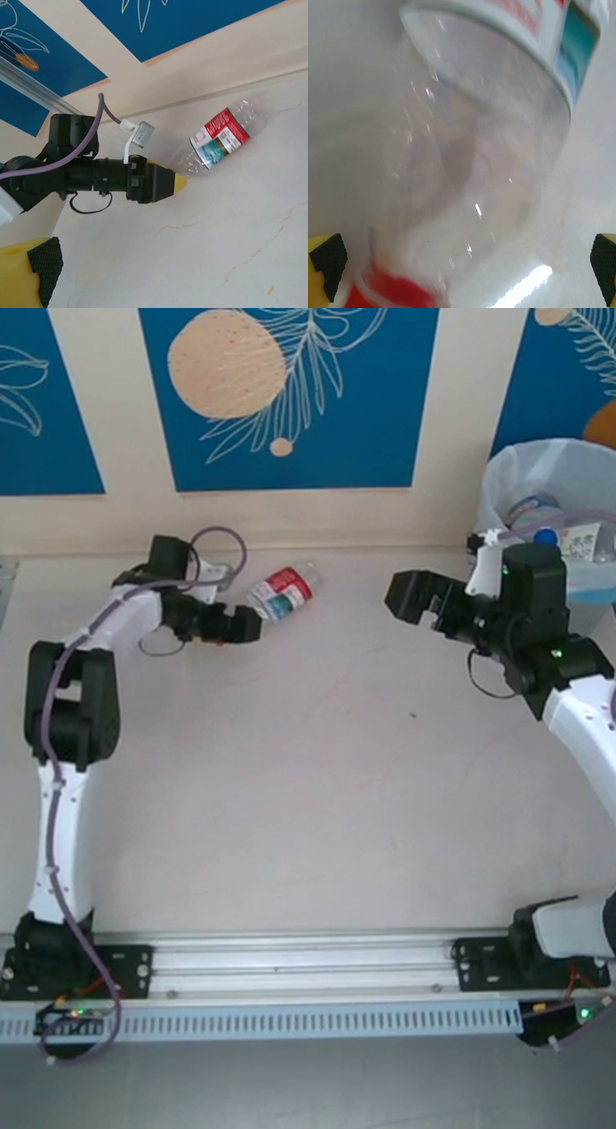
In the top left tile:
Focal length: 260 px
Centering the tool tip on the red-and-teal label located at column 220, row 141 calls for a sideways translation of 5.7 cm to the right.
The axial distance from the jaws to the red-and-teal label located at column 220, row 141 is 33.7 cm.
